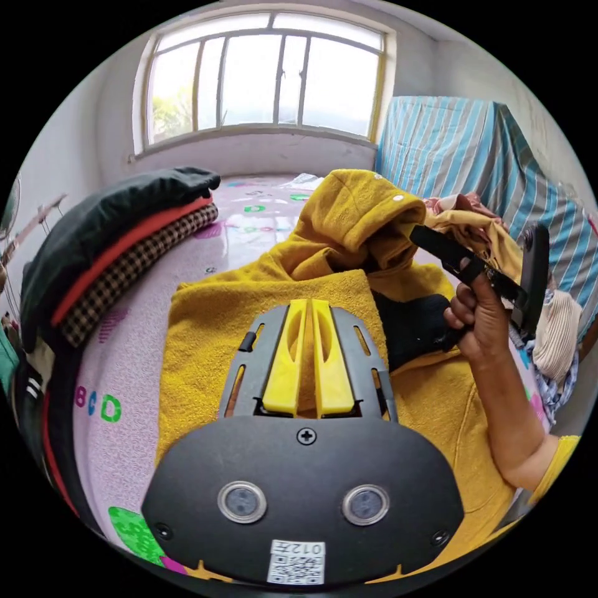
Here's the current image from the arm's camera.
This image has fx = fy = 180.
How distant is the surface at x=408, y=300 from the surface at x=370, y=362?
25.5 cm
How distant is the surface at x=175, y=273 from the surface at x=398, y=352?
43.5 cm
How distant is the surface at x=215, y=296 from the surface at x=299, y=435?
21.0 cm
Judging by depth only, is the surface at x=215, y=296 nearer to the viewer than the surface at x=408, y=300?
Yes
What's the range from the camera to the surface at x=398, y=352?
17.8 cm
